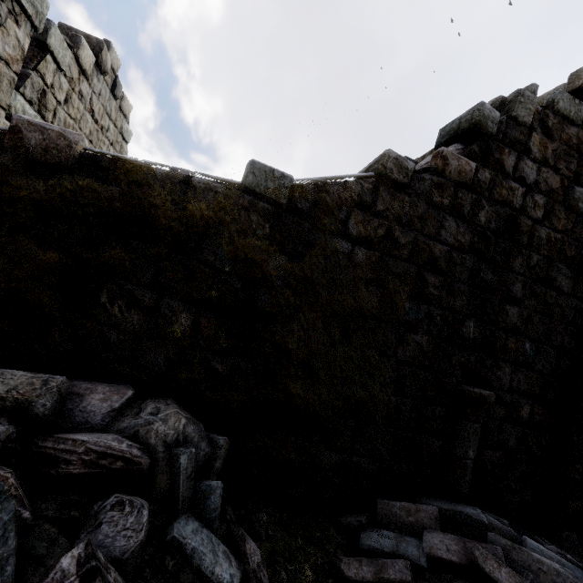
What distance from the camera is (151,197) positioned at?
2928 millimetres

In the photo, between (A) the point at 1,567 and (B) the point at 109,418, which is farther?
(B) the point at 109,418

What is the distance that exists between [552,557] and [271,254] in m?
4.54

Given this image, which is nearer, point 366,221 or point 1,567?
point 1,567

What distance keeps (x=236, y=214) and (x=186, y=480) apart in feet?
8.23

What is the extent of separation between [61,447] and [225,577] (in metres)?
1.41

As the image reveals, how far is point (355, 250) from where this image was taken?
3574 mm

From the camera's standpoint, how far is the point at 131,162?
9.48ft

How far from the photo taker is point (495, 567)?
2611 millimetres

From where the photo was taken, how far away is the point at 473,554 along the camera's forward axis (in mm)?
2727

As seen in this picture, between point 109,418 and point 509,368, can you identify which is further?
point 509,368

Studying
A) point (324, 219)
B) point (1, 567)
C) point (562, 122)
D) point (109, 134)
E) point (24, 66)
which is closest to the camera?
point (1, 567)

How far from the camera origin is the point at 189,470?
7.75ft

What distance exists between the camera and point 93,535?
1592mm

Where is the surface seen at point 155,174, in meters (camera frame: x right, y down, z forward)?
(-1.38, -1.18, 2.95)

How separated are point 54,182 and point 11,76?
184 centimetres

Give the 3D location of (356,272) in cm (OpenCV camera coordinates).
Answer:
(80, -23, 356)

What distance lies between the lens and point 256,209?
328cm

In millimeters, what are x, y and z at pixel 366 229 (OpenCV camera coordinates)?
(927, -770, 3596)

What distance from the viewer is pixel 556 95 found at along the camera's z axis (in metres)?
4.31

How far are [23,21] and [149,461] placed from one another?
4.77m

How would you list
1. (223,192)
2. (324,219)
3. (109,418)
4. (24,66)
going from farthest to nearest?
(24,66), (324,219), (223,192), (109,418)

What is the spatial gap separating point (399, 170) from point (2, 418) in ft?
14.4
